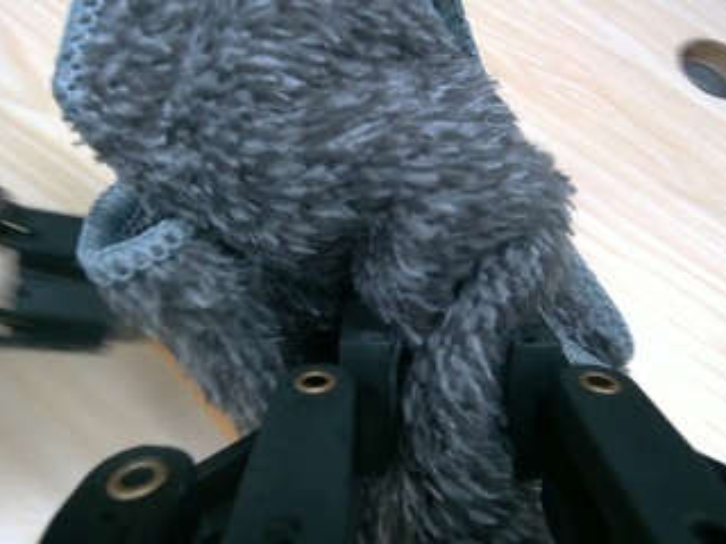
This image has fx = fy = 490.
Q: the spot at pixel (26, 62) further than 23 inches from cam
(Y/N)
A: N
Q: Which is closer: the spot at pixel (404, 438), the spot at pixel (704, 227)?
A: spot at pixel (404, 438)
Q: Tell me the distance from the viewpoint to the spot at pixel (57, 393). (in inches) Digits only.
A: 8
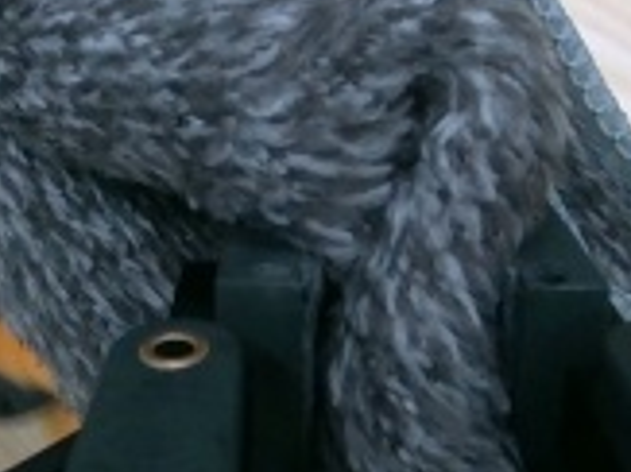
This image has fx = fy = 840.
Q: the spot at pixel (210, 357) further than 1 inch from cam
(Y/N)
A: Y
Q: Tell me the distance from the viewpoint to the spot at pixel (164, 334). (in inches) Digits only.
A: 3
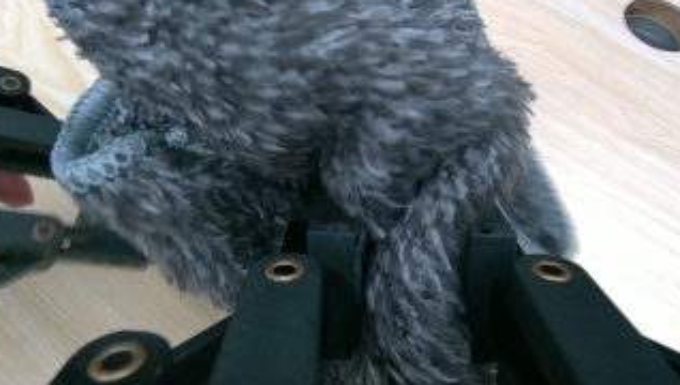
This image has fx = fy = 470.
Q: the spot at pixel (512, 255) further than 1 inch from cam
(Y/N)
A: Y
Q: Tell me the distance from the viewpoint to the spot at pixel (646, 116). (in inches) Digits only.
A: 11
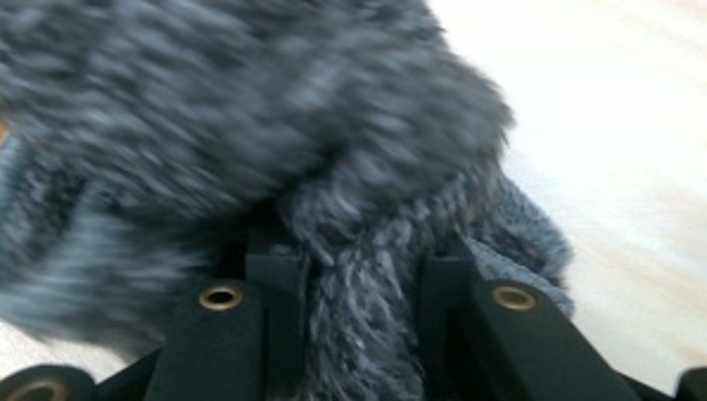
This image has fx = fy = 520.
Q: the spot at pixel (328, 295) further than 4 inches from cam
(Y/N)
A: N
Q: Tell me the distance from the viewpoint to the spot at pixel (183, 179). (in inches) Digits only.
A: 3
